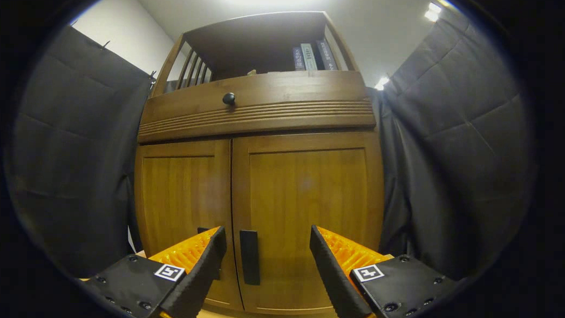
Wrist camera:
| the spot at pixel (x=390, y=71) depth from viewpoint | 44.8 inches |
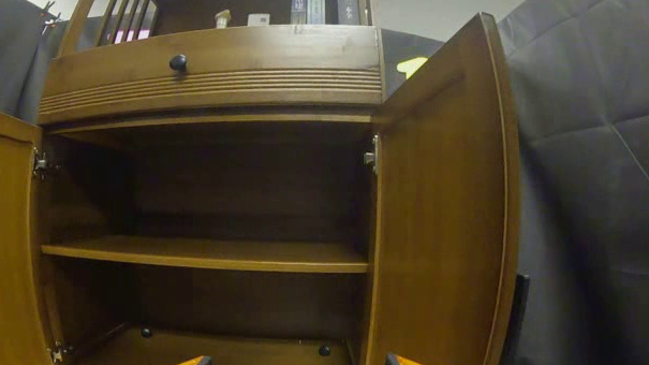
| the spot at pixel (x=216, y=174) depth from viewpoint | 29.2 inches |
